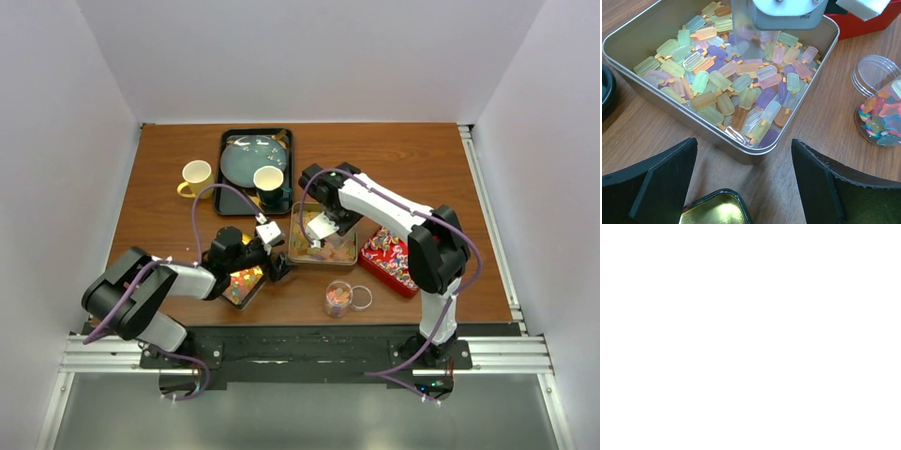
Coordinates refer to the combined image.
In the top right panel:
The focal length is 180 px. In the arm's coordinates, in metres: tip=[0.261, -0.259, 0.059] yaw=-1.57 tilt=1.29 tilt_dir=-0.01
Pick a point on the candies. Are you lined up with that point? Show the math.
Candies: at (738, 89)
Spot straight below the gripper: (744, 143)
Error right in the image ≈ -0.009 m
Error up in the image ≈ 0.077 m
Image right, in the arm's axes = (cos(yaw), sin(yaw)) = (cos(-1.57), sin(-1.57)) = (0.001, -1.000)
Image up, in the arm's axes = (-sin(yaw), cos(yaw)) = (1.000, 0.001)
Move = error right · image right + error up · image up = -0.009 · (0.001, -1.000) + 0.077 · (1.000, 0.001) = (0.077, 0.009) m
Target = tip + move = (0.261, -0.259) + (0.077, 0.009) = (0.338, -0.250) m
Length of the move = √(0.077² + 0.009²) = 0.078 m
Lined up (within 0.02 m)? 0.078 ≥ 0.02, so no
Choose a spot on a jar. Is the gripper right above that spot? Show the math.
Jar: at (878, 107)
Spot straight below the gripper: (744, 143)
Error right in the image ≈ 0.143 m
Error up in the image ≈ 0.048 m
Image right, in the arm's axes = (cos(yaw), sin(yaw)) = (cos(-1.57), sin(-1.57)) = (0.001, -1.000)
Image up, in the arm's axes = (-sin(yaw), cos(yaw)) = (1.000, 0.001)
Move = error right · image right + error up · image up = 0.143 · (0.001, -1.000) + 0.048 · (1.000, 0.001) = (0.048, -0.143) m
Target = tip + move = (0.261, -0.259) + (0.048, -0.143) = (0.309, -0.402) m
Length of the move = √(0.048² + (-0.143)²) = 0.151 m
Lined up (within 0.02 m)? 0.151 ≥ 0.02, so no
